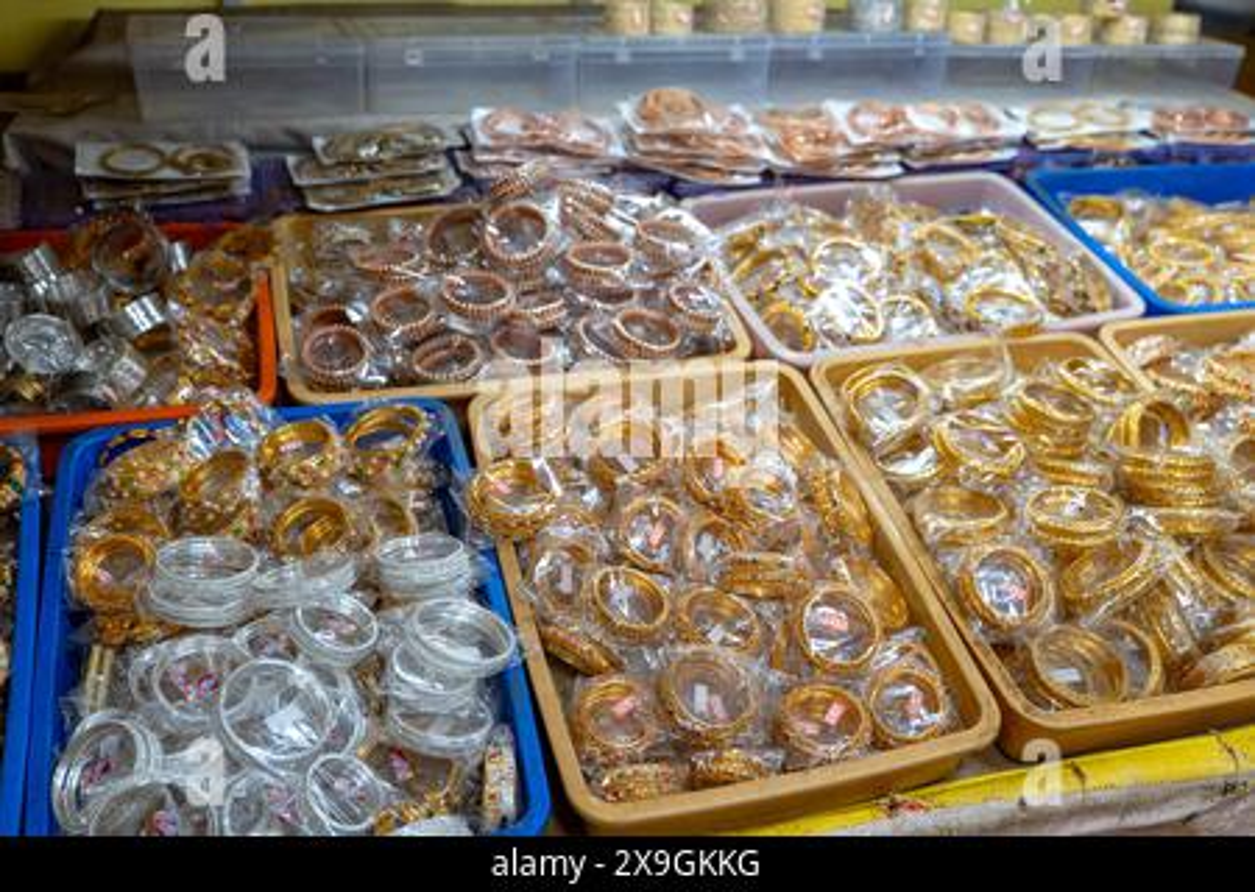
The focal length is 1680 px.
Seen from the camera, which is farther off, the beige plastic tray @ x=799, y=781 or the white plastic tray @ x=935, y=196? Return JSON.
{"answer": "white plastic tray"}
what depth is the blue plastic tray @ x=71, y=656 at
I need it in feet. Return JSON.
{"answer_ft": 3.4}
Checking: how far is the white plastic tray @ x=935, y=196 from the clear plastic box @ x=249, y=71? I need it in feet. Return JSON.
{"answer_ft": 2.1}
For this image, determine the depth of the clear plastic box @ x=249, y=71. I need it in feet. Return JSON.
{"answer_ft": 5.0}
